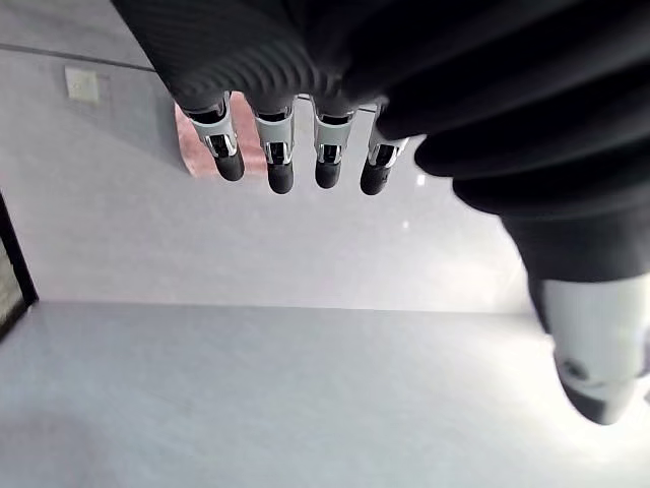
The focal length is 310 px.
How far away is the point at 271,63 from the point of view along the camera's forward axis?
0.076 m

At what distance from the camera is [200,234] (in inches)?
35.06

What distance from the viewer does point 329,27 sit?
0.060 meters

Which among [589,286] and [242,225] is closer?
[589,286]

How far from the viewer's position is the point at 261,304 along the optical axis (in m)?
0.995

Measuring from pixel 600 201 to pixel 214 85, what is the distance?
4.02 inches

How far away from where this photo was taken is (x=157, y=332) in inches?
34.21

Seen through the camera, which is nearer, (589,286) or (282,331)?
(589,286)

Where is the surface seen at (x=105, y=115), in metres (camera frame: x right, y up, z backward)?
(-0.583, 0.352, -0.780)

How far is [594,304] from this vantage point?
115 mm

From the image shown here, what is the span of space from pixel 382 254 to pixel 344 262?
12.2cm

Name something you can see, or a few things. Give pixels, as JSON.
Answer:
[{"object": "pink towel", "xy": [191, 150]}]

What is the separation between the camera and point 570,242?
99 mm

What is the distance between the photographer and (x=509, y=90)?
0.204 feet

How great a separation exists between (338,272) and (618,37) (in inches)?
37.28

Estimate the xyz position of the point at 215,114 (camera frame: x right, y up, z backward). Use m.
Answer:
(-0.048, 0.057, -0.125)

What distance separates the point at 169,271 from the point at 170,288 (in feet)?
0.178

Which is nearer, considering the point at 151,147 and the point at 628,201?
the point at 628,201
